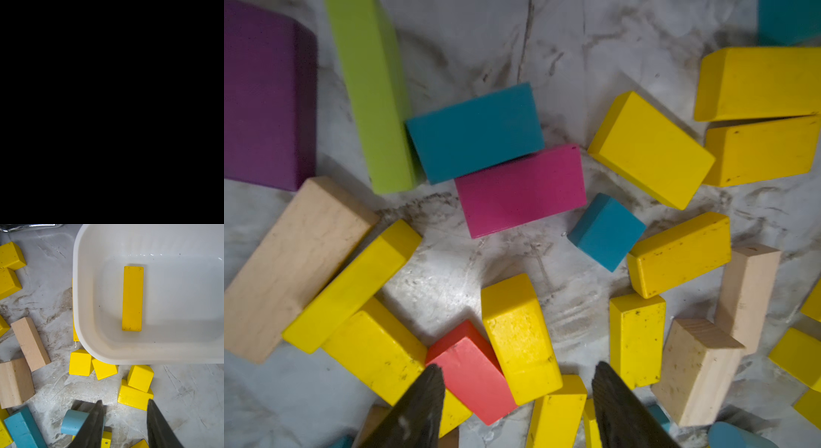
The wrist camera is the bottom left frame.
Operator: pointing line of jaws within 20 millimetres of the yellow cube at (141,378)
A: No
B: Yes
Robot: A: No
